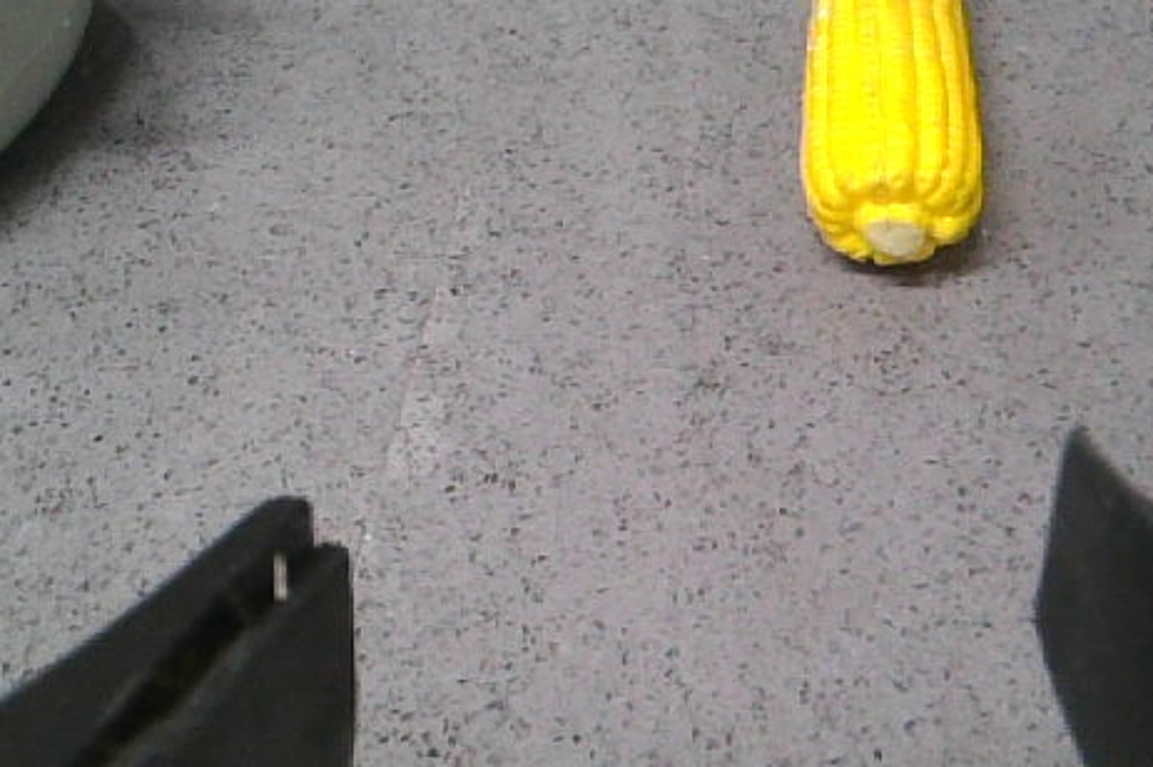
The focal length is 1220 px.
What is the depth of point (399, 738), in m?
0.278
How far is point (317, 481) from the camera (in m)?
0.325
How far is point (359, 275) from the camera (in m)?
0.372
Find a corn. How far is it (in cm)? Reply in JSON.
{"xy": [890, 133], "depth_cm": 33.9}
